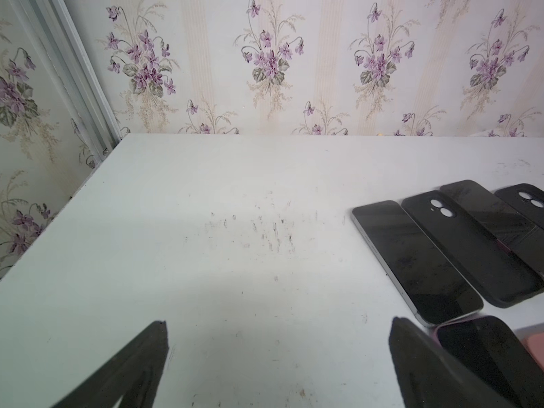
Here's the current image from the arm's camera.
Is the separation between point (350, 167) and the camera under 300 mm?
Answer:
No.
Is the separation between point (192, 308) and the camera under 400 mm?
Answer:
Yes.
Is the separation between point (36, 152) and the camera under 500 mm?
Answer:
Yes.
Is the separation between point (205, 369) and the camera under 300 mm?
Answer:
Yes.
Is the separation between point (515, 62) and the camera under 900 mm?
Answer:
Yes.
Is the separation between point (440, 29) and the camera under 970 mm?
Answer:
Yes.
